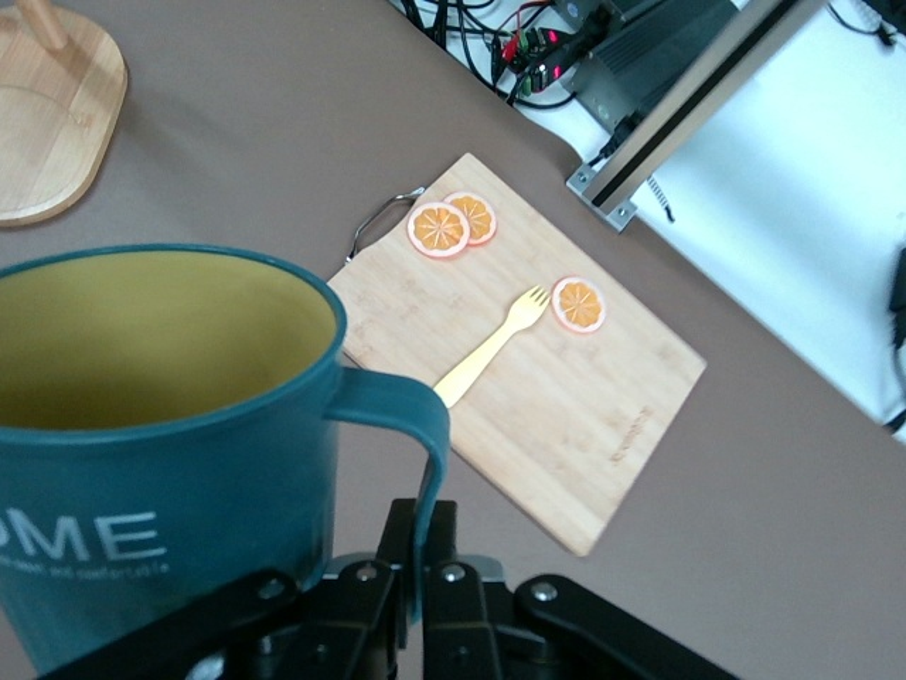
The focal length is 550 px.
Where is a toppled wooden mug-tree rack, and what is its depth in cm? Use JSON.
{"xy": [61, 63], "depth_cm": 48.4}
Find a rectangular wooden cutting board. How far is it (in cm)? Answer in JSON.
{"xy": [561, 424], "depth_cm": 50.4}
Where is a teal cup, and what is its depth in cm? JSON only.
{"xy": [177, 388], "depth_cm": 15.3}
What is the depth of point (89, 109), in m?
0.48
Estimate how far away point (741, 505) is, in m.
0.55
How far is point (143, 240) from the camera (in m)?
0.47
